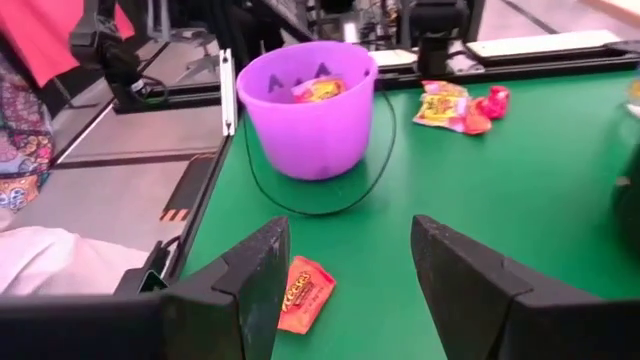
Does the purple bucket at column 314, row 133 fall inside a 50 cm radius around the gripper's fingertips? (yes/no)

Yes.

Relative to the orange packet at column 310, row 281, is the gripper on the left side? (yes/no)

No.

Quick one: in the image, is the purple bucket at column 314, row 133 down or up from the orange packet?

up

